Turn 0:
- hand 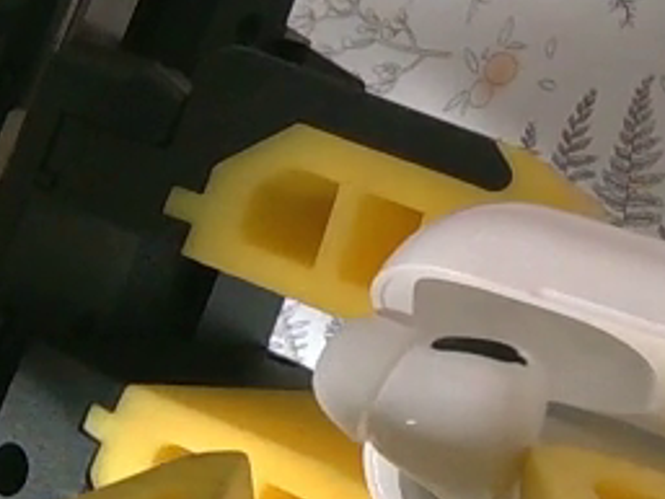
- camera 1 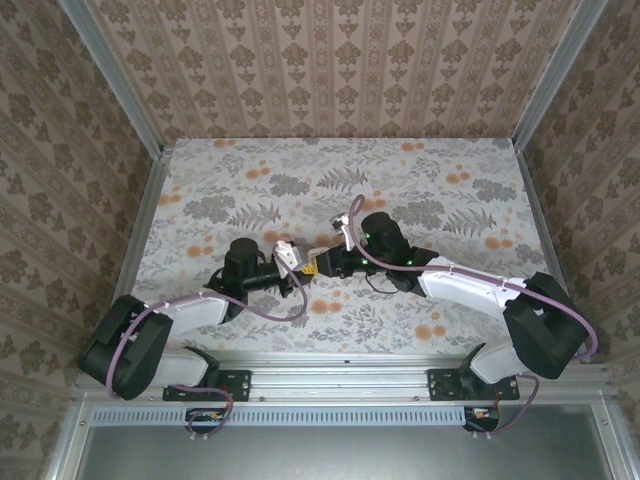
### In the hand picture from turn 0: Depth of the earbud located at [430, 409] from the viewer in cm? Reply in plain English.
The camera is separated from the earbud located at [430, 409] by 9.5 centimetres.

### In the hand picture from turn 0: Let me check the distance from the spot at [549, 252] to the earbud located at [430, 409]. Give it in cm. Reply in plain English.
The segment joining the spot at [549, 252] and the earbud located at [430, 409] has a length of 1.8 centimetres.

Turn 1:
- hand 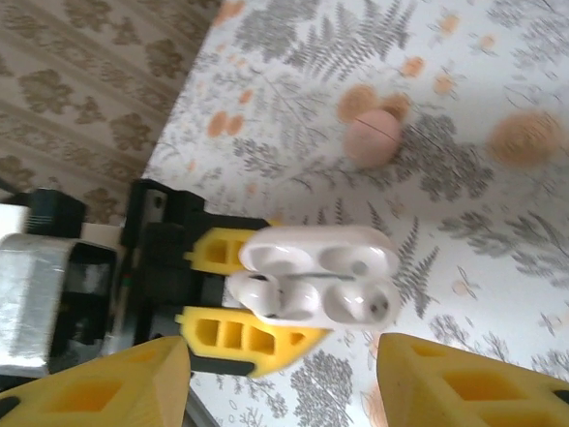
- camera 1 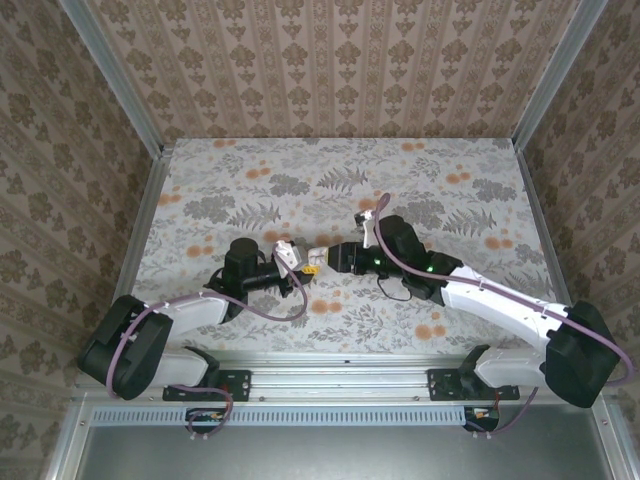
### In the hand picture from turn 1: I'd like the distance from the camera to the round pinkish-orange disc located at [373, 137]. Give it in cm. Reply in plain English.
The picture puts the round pinkish-orange disc located at [373, 137] at a depth of 30.0 centimetres.

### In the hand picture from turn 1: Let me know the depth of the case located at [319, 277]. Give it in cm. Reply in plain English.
The distance from the camera to the case located at [319, 277] is 14.6 centimetres.

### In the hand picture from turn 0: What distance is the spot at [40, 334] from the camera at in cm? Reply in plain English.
Measured from the camera, the spot at [40, 334] is 12.9 centimetres away.

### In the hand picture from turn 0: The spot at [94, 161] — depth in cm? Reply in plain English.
Seen from the camera, the spot at [94, 161] lies at a depth of 12.6 centimetres.

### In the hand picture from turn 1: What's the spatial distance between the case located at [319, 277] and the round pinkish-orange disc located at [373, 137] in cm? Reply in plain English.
The case located at [319, 277] and the round pinkish-orange disc located at [373, 137] sit about 18.5 centimetres from each other.

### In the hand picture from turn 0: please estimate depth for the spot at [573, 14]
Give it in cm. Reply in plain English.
Relative to the camera, the spot at [573, 14] sits at a depth of 29.9 centimetres.

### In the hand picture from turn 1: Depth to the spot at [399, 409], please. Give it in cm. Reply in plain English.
Relative to the camera, the spot at [399, 409] sits at a depth of 8.1 centimetres.

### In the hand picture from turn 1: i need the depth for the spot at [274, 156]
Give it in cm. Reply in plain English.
The estimated depth of the spot at [274, 156] from the camera is 40.4 centimetres.

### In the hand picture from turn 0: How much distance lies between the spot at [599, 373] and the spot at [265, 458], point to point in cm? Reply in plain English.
The segment joining the spot at [599, 373] and the spot at [265, 458] has a length of 4.2 centimetres.

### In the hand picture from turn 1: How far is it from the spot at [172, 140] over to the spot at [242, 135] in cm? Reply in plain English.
A straight line from the spot at [172, 140] to the spot at [242, 135] would be 16.6 centimetres long.

